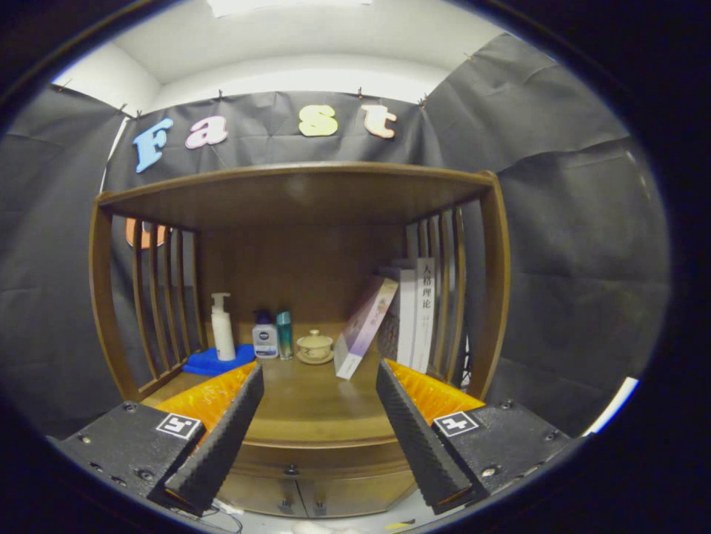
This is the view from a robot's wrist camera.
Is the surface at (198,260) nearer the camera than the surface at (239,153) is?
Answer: yes
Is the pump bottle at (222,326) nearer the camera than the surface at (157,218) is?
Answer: no
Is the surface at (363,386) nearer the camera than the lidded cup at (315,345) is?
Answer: yes
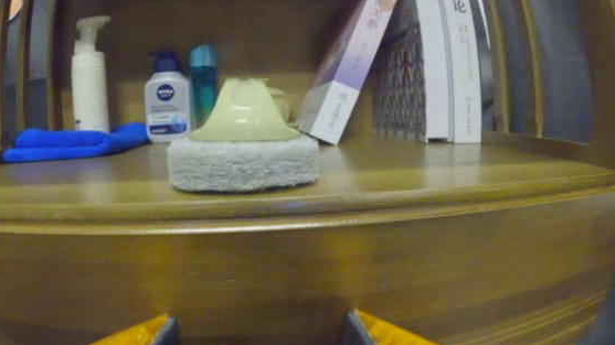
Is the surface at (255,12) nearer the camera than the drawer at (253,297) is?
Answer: no
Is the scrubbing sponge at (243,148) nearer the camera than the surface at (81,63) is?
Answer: yes
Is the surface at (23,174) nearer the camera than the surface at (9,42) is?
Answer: yes
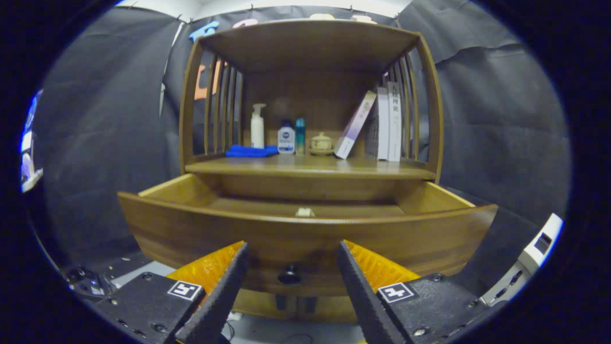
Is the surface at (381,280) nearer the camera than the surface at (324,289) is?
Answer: yes
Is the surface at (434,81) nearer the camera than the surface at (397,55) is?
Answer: yes
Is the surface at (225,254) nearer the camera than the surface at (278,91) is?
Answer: yes
